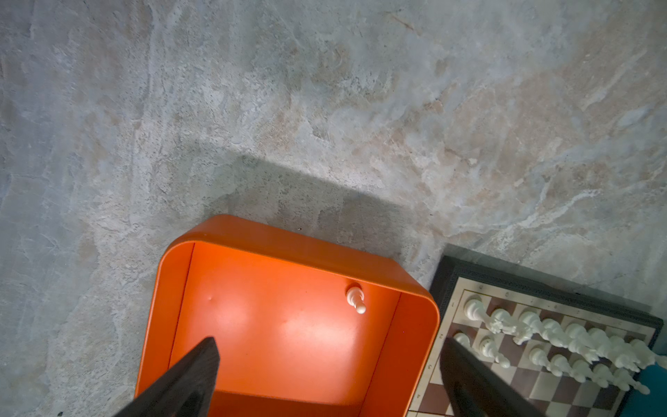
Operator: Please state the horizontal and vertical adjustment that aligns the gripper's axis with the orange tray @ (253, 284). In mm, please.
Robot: 61 mm left, 50 mm down
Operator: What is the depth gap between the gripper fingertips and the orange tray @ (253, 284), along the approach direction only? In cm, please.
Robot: 9.1 cm
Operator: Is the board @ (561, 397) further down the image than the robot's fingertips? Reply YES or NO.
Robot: YES
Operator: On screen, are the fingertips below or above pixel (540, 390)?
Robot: above
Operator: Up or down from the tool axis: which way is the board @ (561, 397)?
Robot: down
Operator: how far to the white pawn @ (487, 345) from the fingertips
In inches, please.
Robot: 8.4 in
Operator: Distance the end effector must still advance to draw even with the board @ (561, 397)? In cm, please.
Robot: 8.3 cm
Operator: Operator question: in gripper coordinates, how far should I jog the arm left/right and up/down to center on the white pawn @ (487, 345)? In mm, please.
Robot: 155 mm right, 118 mm down
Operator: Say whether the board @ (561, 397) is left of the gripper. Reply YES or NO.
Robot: NO
